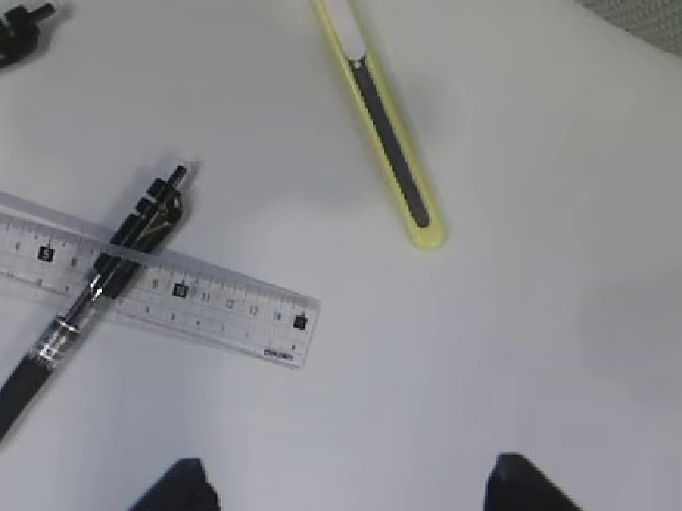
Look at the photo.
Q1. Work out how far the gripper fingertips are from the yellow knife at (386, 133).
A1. About 20 cm straight-line.

